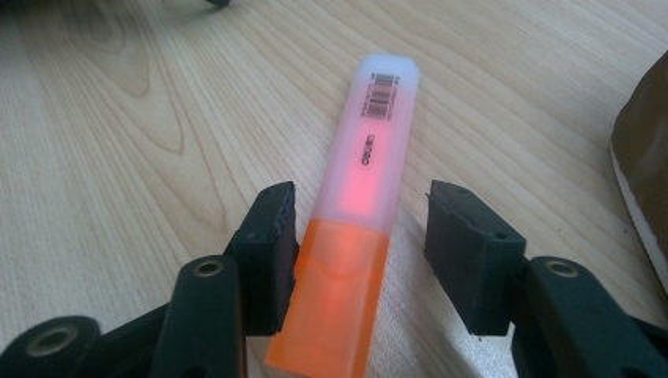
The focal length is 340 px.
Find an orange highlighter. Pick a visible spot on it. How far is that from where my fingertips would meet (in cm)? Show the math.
Where the fingertips would meet: pixel (360, 215), depth ≈ 11.2 cm
Orange highlighter: pixel (319, 348), depth ≈ 7.3 cm
Forward = object depth − fingertip depth = 7.3 − 11.2 = -3.9 cm
Right of the fingertips ≈ -1.2 cm
Down from the fingertips ≈ 2.6 cm
Straight-line distance = √(forward² + right² + down²) = √((-3.9)² + (-1.2)² + 2.6²) = 4.8 cm
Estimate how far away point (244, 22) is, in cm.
17.6
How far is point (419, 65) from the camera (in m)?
0.156
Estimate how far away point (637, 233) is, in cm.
11.1
